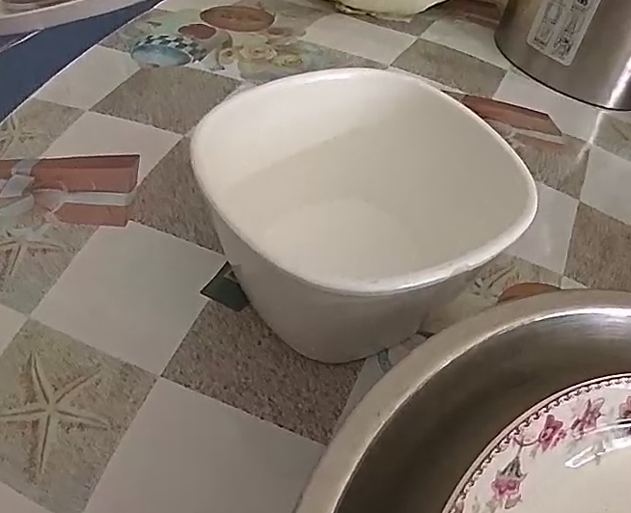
I'm trying to tell which is farther from the camera, the spot at (332,61) or the spot at (265,403).
Answer:
The spot at (332,61), I'd say.
From where this photo was taken, how far away is the spot at (178,17)? A rough figure will do.
Answer:
Approximately 390 mm.
Of the two, the spot at (112,224) and the spot at (593,28), which is closest to the camera?
Answer:
I'd say the spot at (112,224).
i need the depth for the spot at (343,6)
A rough figure will do.
Answer:
It's about 410 mm away.
What depth would a depth sensor at the camera report for the spot at (402,143)? A rough figure will do.
Answer:
244 mm, roughly.
Between the spot at (593,28) and the spot at (343,6), how far is it? A rough figure will do.
Answer:
The distance is about 173 mm.
